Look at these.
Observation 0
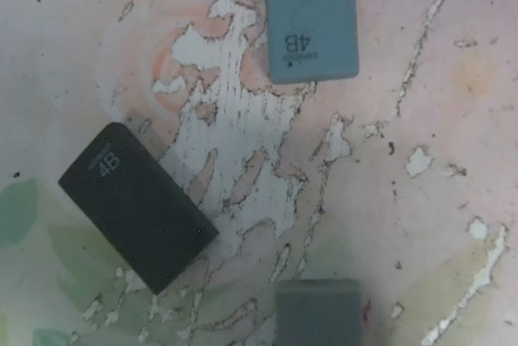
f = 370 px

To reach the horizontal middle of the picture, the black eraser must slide right.
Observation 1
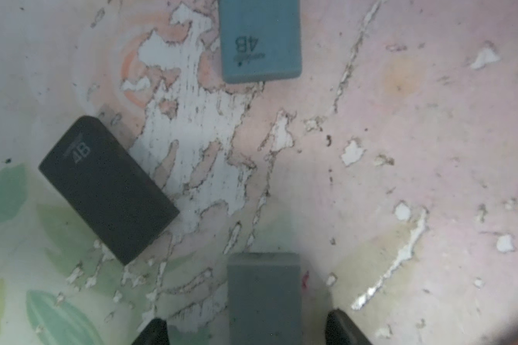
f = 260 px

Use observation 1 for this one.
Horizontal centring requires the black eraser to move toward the right.
